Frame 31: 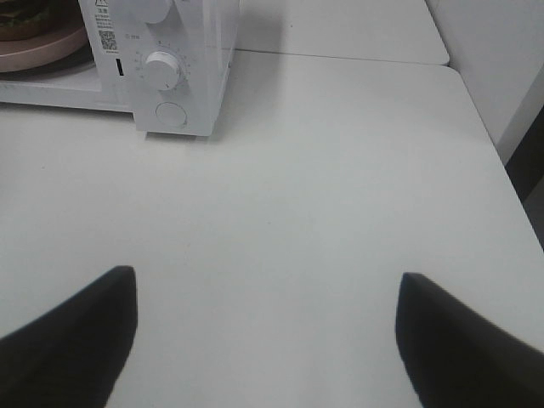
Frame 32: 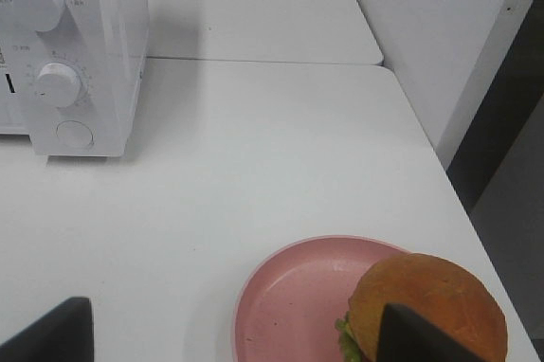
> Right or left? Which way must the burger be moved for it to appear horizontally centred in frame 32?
left
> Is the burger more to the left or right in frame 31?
left
